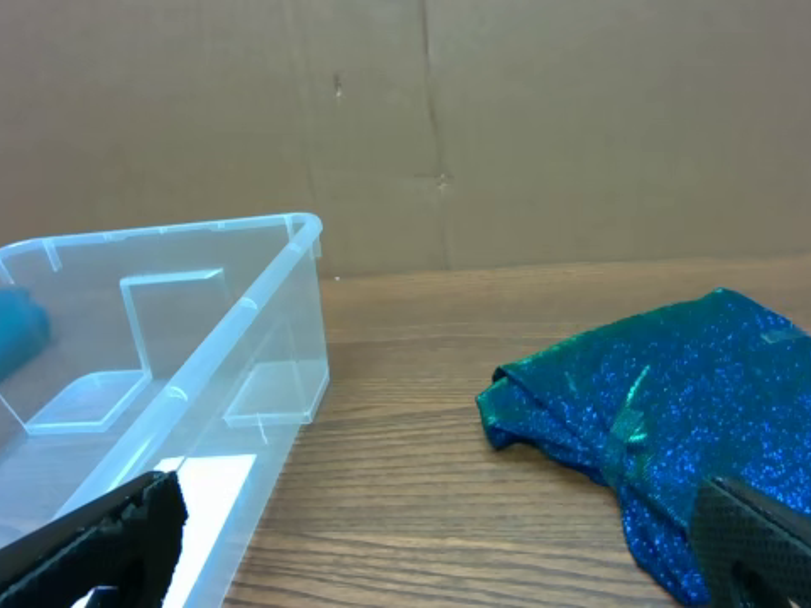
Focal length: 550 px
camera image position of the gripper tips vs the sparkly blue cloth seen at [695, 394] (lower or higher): lower
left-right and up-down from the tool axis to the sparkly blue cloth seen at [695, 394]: right: 15.6 centimeters / down: 11.7 centimeters
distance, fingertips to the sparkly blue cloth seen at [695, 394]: 28.5 centimeters
